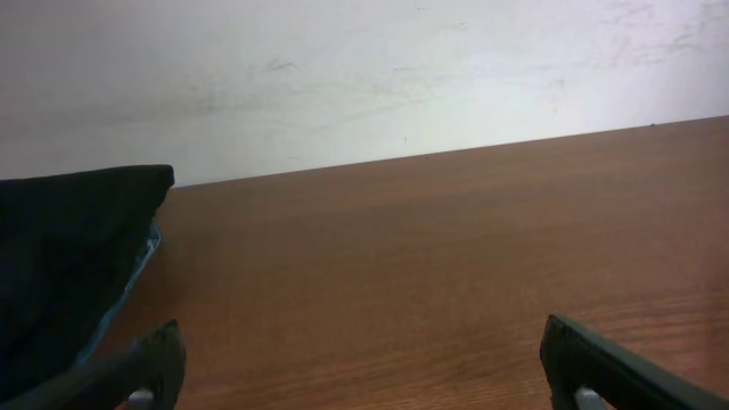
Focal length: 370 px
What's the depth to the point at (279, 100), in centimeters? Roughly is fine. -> 57 centimeters
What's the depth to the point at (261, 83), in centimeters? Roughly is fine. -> 56 centimeters
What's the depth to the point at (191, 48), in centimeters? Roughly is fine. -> 52 centimeters
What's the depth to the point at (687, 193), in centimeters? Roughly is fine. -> 47 centimeters
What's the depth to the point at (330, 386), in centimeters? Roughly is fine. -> 27 centimeters
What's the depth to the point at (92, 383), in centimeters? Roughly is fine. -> 6 centimeters
